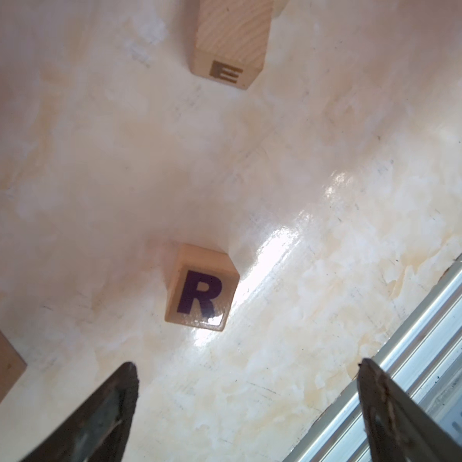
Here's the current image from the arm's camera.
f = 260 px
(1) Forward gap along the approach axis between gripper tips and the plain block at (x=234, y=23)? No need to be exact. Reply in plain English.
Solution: Along the gripper's pointing direction, the plain block at (x=234, y=23) lies ahead of the fingertips by 6 cm.
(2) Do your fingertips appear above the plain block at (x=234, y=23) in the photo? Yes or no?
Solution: No.
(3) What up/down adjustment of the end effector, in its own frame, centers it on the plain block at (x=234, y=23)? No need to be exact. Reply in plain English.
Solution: The up/down offset of the plain block at (x=234, y=23) from the tool axis, in the end effector's frame, is 11 cm up.
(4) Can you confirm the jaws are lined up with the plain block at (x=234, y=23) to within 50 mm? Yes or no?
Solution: no
